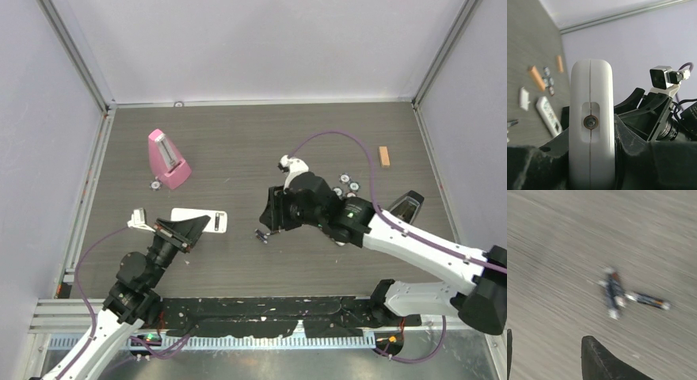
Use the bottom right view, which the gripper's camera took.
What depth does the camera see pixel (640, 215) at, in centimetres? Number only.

31.3

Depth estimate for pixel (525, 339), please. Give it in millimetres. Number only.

341

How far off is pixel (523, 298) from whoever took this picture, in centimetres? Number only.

34.5

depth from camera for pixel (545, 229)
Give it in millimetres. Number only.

340

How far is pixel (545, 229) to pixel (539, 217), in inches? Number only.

0.7

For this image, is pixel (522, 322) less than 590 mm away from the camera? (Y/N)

Y

